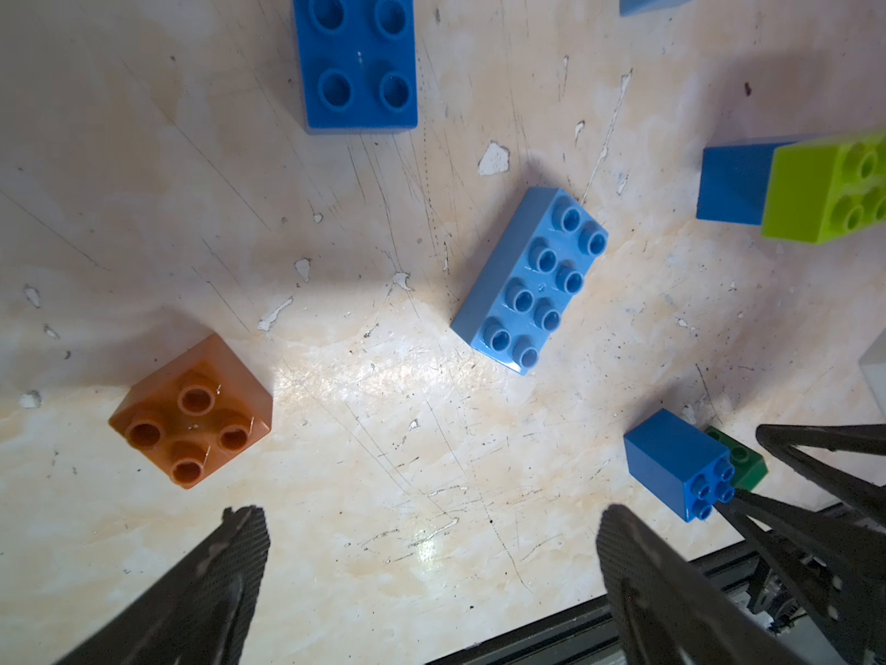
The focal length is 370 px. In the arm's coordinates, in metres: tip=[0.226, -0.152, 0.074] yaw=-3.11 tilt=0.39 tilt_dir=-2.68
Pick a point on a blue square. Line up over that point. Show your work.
Blue square: at (355, 35)
Going straight down, the gripper lands at: (373, 402)
Gap right in the picture ≈ -0.004 m
Gap up in the picture ≈ 0.113 m
Picture right, in the arm's axes = (cos(yaw), sin(yaw)) = (cos(-3.11), sin(-3.11)) = (-1.000, -0.032)
Picture up, in the arm's axes = (-sin(yaw), cos(yaw)) = (0.032, -1.000)
Move = gap right × picture right + gap up × picture up = -0.004 × (-1.000, -0.032) + 0.113 × (0.032, -1.000) = (0.008, -0.113) m
Target = tip + move = (0.226, -0.152) + (0.008, -0.113) = (0.234, -0.265) m
Length of the move = √(0.008² + (-0.113)²) = 0.113 m
Lined up already (within 0.02 m)? 0.113 ≥ 0.02, so no
